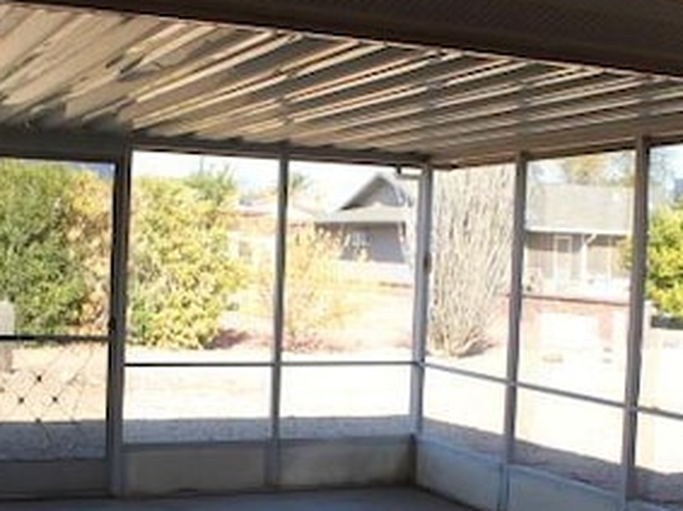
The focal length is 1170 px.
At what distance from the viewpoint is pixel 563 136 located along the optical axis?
729cm

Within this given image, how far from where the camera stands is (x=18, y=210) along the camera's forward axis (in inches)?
305

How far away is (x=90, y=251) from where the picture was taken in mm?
7971

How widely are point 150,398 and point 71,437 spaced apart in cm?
62

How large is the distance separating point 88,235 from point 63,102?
1.60m

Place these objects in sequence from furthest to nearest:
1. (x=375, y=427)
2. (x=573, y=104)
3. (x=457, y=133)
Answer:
(x=375, y=427), (x=457, y=133), (x=573, y=104)

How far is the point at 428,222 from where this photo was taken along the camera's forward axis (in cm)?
892

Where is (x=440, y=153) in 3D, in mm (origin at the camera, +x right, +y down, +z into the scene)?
(723, -751, 8621)

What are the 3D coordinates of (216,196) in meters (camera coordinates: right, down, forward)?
(-0.92, -0.43, 8.49)

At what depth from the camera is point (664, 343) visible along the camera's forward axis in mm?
6647

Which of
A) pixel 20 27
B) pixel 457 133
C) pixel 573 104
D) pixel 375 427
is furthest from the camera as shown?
pixel 375 427

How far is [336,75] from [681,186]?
230cm

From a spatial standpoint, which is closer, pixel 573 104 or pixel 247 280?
pixel 573 104

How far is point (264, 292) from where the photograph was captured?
28.3 feet

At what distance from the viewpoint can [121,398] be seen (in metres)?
7.98

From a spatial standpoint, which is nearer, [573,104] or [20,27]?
[20,27]

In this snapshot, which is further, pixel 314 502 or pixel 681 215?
pixel 314 502

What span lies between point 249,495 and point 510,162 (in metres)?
2.96

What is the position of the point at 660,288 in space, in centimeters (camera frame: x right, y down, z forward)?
(181, 19, 670)

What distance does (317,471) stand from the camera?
8.59 metres

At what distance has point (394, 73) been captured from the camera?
531 cm

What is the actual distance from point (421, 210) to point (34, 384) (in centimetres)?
317

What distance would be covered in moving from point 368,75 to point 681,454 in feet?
9.28
